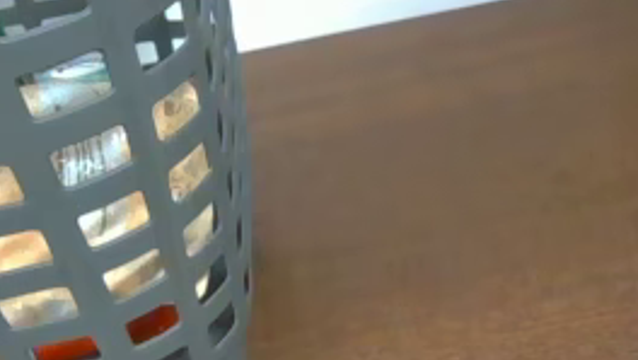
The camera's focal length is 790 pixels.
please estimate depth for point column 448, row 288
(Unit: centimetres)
about 35.7 cm
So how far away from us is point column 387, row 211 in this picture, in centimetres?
about 41.5 cm
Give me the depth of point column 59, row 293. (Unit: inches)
about 10.2 in
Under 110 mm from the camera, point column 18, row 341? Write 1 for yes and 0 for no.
0
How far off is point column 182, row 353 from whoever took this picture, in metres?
about 0.294 m
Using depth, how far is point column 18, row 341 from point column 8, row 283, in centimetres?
about 2.1 cm
